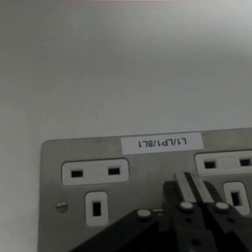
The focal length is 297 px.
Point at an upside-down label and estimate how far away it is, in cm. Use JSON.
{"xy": [162, 143], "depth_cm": 18.7}
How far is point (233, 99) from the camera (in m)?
0.200
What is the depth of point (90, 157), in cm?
18.3
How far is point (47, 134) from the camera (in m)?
0.189
